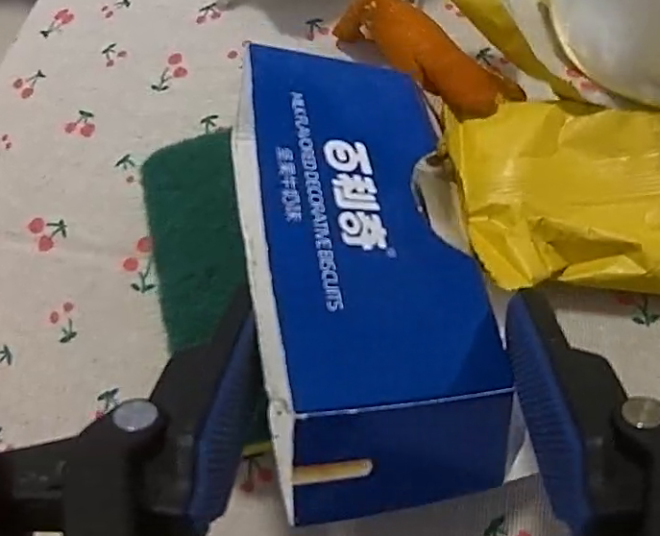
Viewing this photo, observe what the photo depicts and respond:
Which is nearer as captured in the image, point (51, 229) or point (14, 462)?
point (14, 462)

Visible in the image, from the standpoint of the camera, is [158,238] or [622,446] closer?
[622,446]

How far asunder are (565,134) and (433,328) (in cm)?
8.9

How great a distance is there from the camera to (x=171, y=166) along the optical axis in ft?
0.524

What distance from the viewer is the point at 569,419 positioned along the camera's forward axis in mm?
81

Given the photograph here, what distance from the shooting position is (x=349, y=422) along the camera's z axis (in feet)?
0.318

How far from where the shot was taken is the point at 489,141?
0.542 feet

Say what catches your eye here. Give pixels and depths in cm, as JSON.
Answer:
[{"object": "yellow wrapper", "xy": [623, 205], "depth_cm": 15.1}, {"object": "orange peel", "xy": [431, 51], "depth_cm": 17.6}, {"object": "blue biscuit box", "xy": [359, 262], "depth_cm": 11.1}]

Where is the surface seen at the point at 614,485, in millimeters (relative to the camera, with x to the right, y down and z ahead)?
(37, 31, 69)

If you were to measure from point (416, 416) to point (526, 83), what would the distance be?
0.138 metres

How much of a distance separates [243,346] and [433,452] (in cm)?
4.1

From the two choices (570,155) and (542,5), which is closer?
(570,155)

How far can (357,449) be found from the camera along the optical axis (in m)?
0.101

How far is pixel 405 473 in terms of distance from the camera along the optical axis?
0.359ft

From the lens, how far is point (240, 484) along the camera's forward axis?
0.154m

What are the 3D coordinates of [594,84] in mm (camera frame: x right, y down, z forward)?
(93, -62, 185)

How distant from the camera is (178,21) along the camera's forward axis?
223mm

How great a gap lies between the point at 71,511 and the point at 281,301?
51mm
